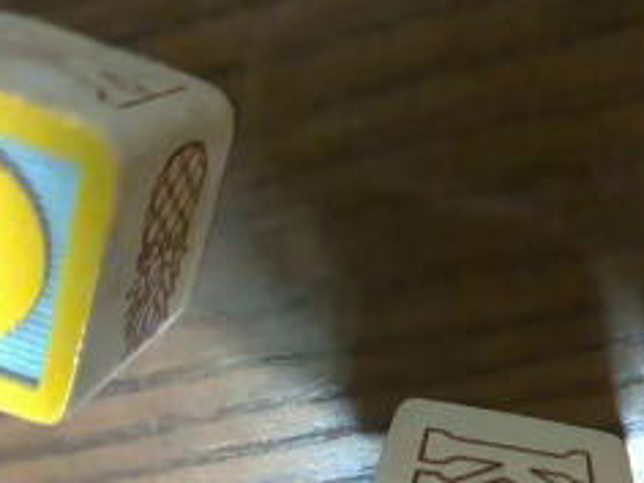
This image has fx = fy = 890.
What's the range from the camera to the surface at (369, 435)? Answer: 0.114 metres
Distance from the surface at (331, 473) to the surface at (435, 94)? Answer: 0.051 metres
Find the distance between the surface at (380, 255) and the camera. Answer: 0.107 metres
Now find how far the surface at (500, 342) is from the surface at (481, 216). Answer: 0.016 metres
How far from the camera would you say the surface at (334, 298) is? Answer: 0.110 metres
